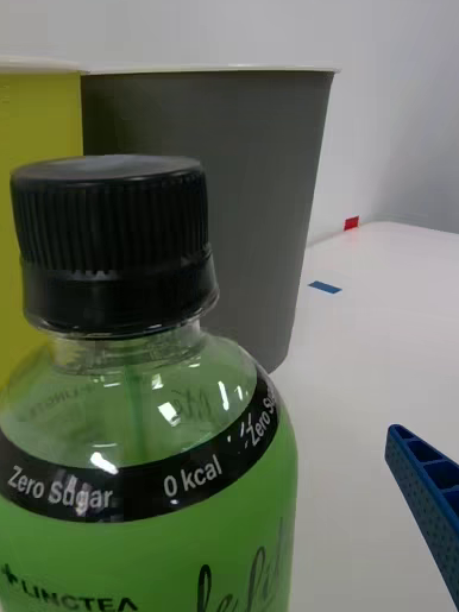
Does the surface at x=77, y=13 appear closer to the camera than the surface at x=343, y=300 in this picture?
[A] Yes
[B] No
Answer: A
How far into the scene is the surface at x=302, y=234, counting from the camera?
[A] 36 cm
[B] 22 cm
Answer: A
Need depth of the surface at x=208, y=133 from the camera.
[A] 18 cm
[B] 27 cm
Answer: B
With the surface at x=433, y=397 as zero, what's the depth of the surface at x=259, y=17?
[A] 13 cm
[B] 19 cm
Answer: A
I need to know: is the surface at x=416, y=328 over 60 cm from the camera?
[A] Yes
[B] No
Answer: B
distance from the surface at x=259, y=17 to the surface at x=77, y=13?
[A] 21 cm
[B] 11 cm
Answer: A
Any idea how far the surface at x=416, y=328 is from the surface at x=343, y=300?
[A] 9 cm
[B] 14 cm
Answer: A
